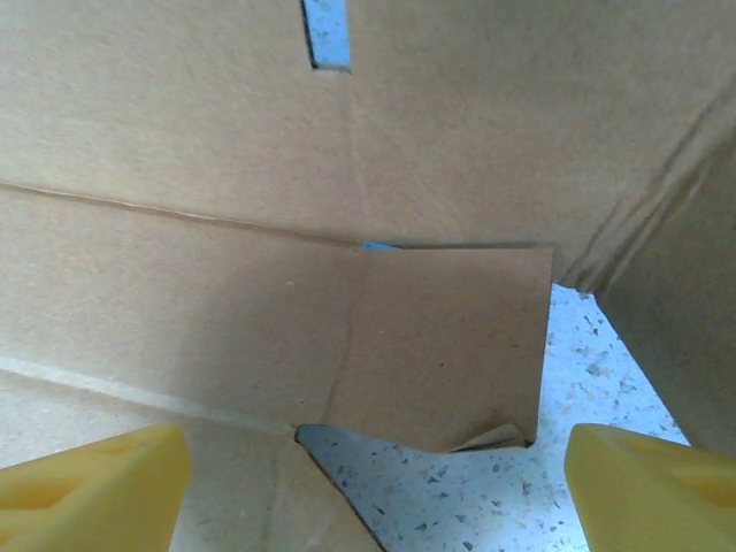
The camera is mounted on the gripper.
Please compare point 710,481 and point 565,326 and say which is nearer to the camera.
point 710,481
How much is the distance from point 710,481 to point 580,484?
approximately 23 millimetres
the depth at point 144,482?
approximately 78 millimetres
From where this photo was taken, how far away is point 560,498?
approximately 128 millimetres
